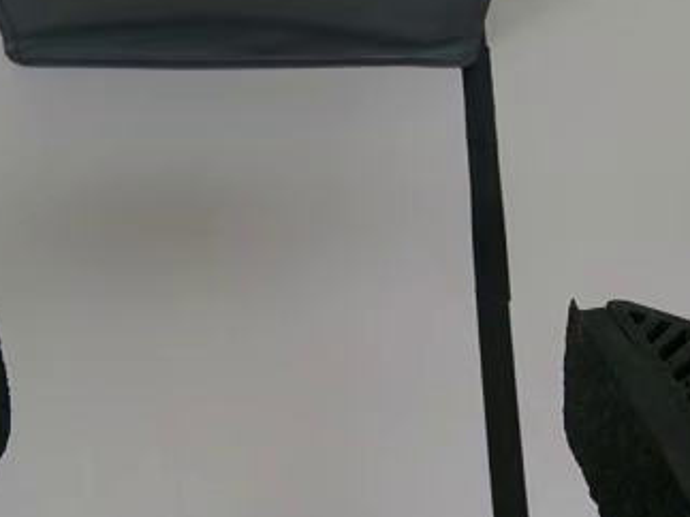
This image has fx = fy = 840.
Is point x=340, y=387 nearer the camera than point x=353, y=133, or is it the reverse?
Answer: Of point x=340, y=387 and point x=353, y=133, nearest the camera position is point x=340, y=387.
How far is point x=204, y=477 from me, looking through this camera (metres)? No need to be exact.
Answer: Relative to the camera, point x=204, y=477 sits at a depth of 0.42 m.
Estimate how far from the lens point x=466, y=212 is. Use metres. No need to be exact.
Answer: The distance from the camera to point x=466, y=212 is 0.50 m.
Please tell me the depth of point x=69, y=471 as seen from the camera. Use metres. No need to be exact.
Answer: Measured from the camera, point x=69, y=471 is 0.42 m away.
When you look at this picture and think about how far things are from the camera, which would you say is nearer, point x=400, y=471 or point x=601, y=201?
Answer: When point x=400, y=471 and point x=601, y=201 are compared by distance to the camera, the closer is point x=400, y=471.
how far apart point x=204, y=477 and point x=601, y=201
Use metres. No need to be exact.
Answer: The estimated distance from point x=601, y=201 to point x=204, y=477 is 0.28 m.
